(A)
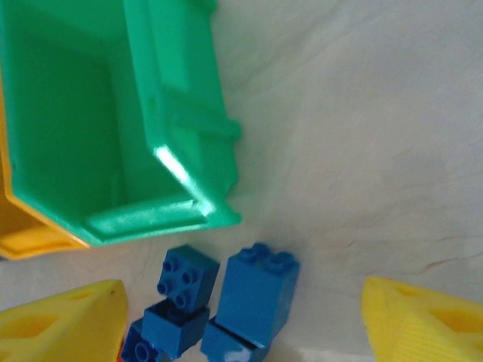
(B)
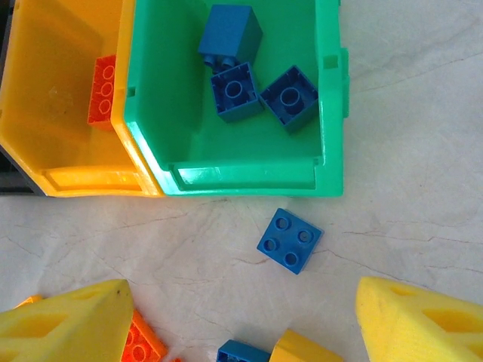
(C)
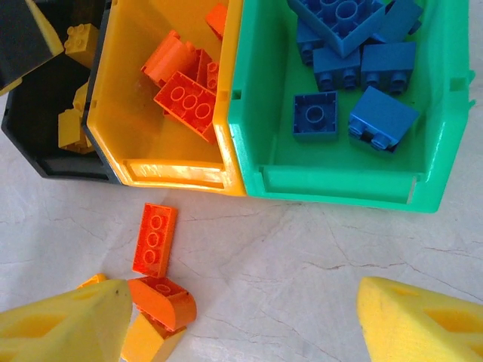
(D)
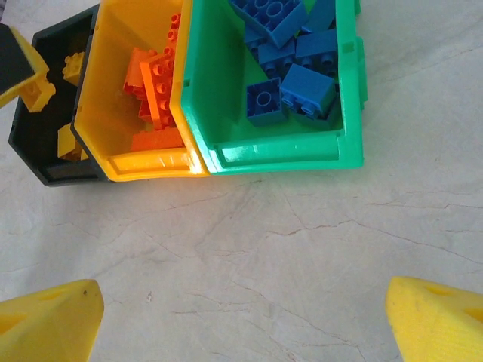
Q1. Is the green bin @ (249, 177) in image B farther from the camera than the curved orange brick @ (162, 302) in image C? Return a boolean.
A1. False

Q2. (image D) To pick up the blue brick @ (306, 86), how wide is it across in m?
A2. Roughly 0.037 meters.

